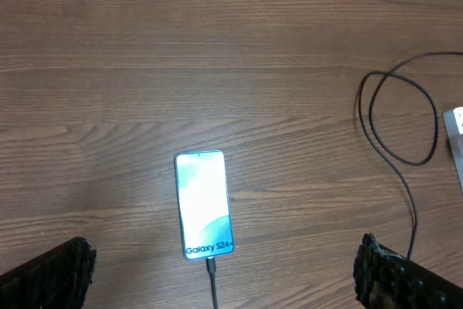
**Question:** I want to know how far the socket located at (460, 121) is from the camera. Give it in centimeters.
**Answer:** 57.1 cm

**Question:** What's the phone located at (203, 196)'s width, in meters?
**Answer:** 0.074 m

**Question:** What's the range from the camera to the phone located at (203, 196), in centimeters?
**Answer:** 42.4 cm

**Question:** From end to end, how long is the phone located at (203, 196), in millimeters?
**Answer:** 158 mm

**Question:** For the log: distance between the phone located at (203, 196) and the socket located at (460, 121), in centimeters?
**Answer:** 55.6 cm

